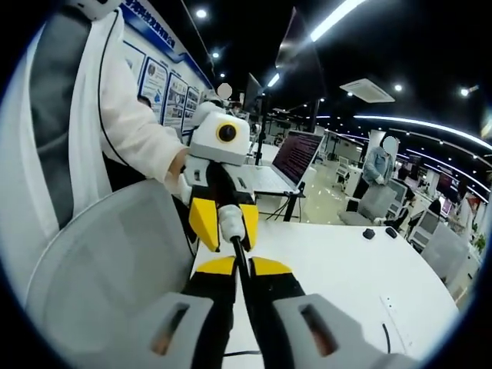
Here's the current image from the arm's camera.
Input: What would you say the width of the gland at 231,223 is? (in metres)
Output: 0.021
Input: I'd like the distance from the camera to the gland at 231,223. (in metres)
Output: 0.128
